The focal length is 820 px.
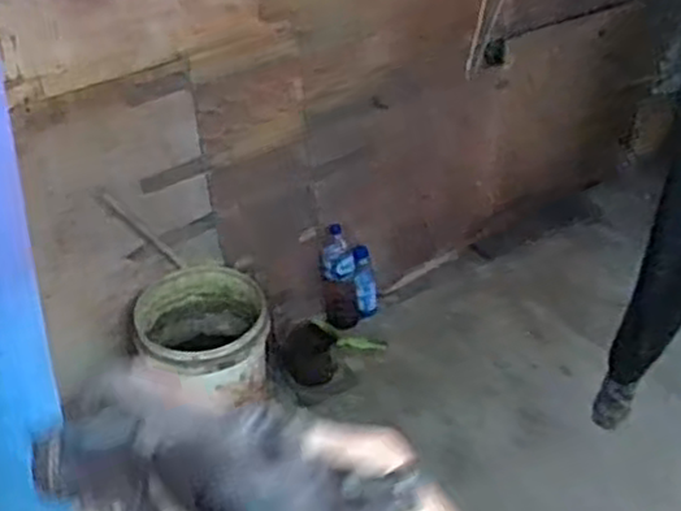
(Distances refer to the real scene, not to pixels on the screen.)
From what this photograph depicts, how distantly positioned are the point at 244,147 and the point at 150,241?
0.34 metres

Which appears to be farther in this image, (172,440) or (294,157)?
(294,157)

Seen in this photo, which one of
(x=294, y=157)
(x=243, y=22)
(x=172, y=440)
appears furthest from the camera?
(x=294, y=157)

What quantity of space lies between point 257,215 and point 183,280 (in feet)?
0.91

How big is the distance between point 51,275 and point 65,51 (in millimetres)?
521

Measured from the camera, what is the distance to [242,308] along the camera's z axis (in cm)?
204.8

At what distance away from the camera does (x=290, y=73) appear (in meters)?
1.99

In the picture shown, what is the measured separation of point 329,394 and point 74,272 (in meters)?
0.75

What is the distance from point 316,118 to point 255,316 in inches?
21.11

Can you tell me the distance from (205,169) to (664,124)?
1510 mm

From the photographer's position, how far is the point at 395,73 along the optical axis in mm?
2110

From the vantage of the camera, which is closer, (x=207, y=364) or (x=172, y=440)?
(x=172, y=440)

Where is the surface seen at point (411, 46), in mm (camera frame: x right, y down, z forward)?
(174, -524, 2062)

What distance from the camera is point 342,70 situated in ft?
6.73

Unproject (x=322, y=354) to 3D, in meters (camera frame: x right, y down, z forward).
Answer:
(-0.052, 0.258, 2.219)

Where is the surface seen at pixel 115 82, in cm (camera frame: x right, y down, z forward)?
(-50.1, -38.5, 175.9)

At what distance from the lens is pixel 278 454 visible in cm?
25.5

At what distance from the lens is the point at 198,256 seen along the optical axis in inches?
81.91

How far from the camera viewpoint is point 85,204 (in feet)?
6.04

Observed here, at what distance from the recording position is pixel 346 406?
2.12 metres

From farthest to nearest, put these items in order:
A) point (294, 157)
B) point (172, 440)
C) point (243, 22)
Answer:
1. point (294, 157)
2. point (243, 22)
3. point (172, 440)

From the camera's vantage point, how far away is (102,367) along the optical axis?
200.1cm

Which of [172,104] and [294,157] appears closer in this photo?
[172,104]
